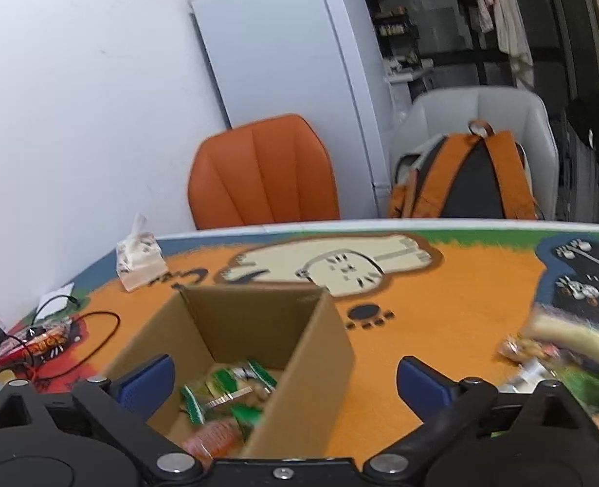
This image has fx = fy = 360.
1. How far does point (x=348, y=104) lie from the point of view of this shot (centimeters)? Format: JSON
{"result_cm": 110.8}
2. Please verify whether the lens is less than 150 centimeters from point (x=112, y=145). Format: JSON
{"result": true}
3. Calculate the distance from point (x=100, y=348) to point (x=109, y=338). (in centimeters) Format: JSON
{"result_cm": 2.2}
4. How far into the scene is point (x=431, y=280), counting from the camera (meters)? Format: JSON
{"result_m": 0.421}
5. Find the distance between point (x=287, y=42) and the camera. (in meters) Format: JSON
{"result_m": 1.065}
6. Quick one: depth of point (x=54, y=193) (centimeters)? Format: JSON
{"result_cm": 75.4}
